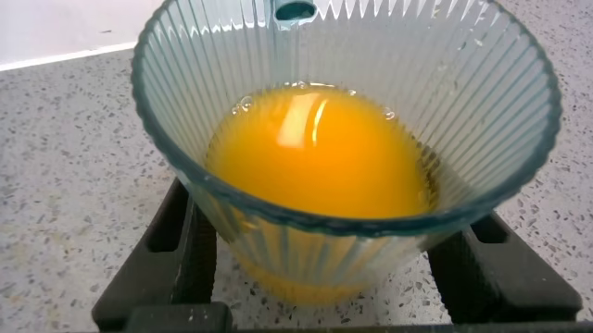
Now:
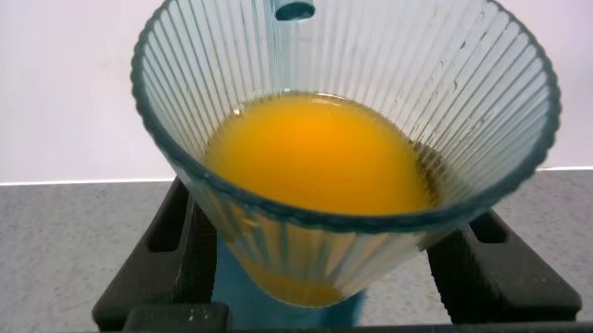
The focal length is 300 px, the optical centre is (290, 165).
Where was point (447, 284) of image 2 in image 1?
on the gripper
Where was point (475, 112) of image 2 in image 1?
moved
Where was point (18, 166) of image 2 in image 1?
out of view
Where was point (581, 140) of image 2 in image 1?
out of view
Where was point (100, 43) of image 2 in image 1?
out of view
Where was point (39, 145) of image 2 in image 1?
out of view
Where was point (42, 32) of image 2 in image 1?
out of view
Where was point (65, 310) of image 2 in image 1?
out of view
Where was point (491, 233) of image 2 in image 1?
on the gripper
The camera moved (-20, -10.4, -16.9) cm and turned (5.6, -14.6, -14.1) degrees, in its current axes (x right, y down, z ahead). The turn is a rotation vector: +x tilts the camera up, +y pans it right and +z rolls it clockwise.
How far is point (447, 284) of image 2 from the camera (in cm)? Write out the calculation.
In image 1: it moves with the camera, so can't triangulate
Depth ≈ 8.9 cm
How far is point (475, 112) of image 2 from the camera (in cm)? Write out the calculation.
In image 1: it moved, so can't triangulate
Depth ≈ 9.0 cm
